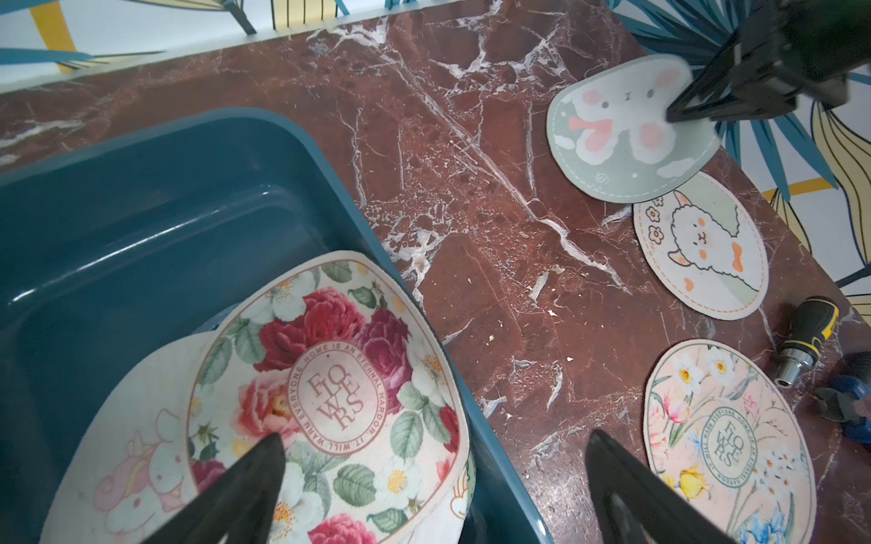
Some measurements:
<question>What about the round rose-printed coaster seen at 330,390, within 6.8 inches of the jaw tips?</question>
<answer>yes</answer>
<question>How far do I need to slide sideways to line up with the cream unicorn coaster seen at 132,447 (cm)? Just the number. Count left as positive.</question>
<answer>+17.1</answer>
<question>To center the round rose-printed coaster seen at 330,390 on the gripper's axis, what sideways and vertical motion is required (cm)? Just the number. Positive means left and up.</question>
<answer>+6.7, -6.4</answer>
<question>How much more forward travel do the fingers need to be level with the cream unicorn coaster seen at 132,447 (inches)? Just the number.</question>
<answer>1.9</answer>
